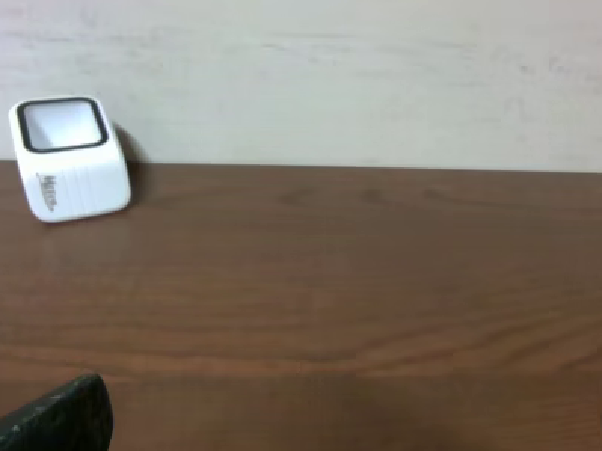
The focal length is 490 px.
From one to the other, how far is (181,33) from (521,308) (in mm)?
438

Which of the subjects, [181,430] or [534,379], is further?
[534,379]

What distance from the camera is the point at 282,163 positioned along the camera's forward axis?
61.2 cm

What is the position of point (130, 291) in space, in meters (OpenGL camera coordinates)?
(-0.132, -0.052, -0.396)

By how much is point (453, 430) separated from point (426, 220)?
258 mm

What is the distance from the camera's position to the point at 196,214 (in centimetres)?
50.2

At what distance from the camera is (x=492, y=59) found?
549 millimetres

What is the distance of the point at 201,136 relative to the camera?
1.958 feet

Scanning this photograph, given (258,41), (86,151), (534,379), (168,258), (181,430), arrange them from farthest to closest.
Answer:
(258,41)
(86,151)
(168,258)
(534,379)
(181,430)

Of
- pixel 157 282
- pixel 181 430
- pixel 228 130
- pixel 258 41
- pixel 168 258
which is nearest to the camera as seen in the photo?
pixel 181 430

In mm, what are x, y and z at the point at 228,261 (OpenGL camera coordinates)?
(-62, -32, -434)

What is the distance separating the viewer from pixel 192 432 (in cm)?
28.4

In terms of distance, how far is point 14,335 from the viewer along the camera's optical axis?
35.4 centimetres

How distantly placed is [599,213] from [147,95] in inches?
20.71

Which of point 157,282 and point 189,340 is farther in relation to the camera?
point 157,282

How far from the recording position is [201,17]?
53.3 centimetres

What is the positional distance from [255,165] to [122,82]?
0.17 metres

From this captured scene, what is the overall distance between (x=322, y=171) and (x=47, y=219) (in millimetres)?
297

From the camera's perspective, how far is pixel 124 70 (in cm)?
56.0

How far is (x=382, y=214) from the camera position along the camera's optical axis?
509 mm

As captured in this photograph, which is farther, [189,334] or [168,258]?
[168,258]

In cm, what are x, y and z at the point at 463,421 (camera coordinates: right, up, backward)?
(9.9, -11.9, -28.4)

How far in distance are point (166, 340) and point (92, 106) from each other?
0.940 feet
